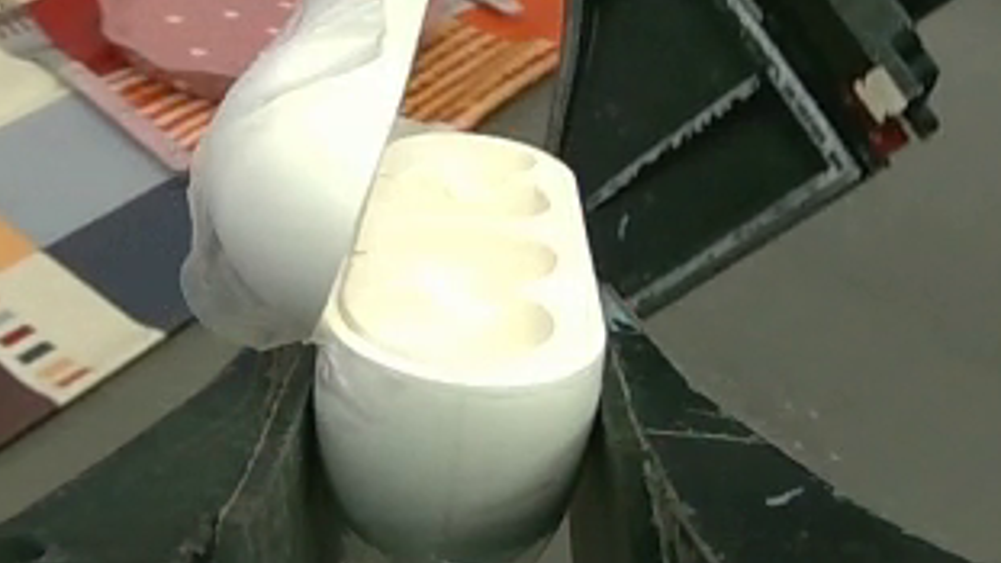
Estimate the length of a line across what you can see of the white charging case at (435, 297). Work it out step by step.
Actual span ≈ 4.3 cm
Edge pixels: (332, 75), (546, 533)
Apparent span = √((546 - 332)² + (533 - 75)²) = 506 px
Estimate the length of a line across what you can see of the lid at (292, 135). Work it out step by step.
Actual span ≈ 1.4 cm
Edge pixels: (221, 111), (379, 166)
Apparent span = √((379 - 221)² + (166 - 111)²) = 167 px
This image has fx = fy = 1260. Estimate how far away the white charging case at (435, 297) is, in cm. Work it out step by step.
Distance from the camera = focal length · actual span / apparent span = 1260 · 4.3 / 506 = 10.7 cm
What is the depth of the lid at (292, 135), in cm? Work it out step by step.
Distance from the camera = focal length · actual span / apparent span = 1260 · 1.4 / 167 = 10.6 cm
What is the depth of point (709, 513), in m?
0.083
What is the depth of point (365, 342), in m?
0.102
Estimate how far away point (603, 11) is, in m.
0.247
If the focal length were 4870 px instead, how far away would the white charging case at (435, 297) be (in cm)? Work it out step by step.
Distance from the camera = focal length · actual span / apparent span = 4870 · 4.3 / 506 = 41.4 cm
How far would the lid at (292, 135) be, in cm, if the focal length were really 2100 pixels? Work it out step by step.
Distance from the camera = focal length · actual span / apparent span = 2100 · 1.4 / 167 = 17.6 cm
